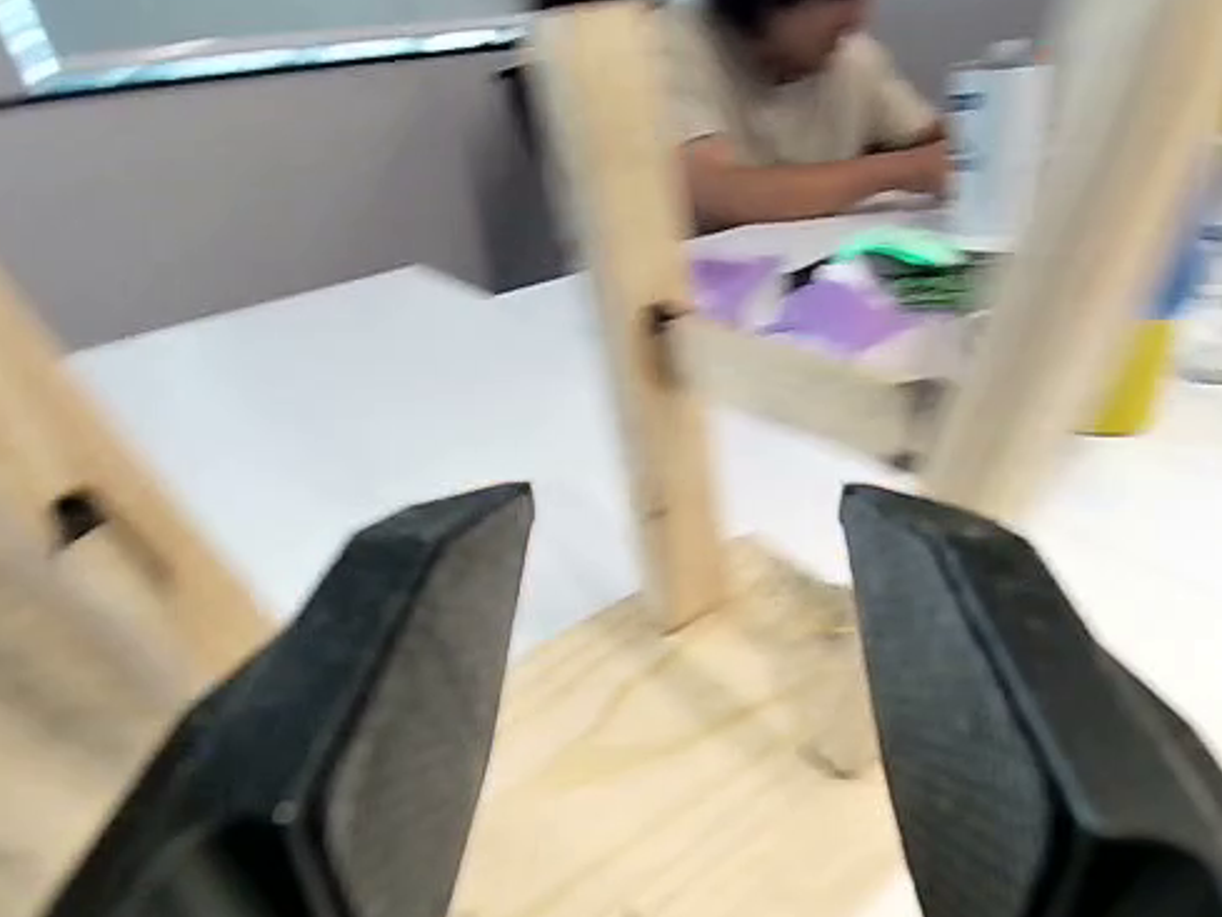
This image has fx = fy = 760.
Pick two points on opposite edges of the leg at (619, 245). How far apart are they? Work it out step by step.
Physical size ≈ 22.6 cm
Endpoints: (591, 2), (664, 628)
Apparent size = √((664 − 591)² + (628 − 2)²) = 630 px
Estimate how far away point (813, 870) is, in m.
0.227
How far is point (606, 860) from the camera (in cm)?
23.5
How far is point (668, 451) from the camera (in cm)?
27.1
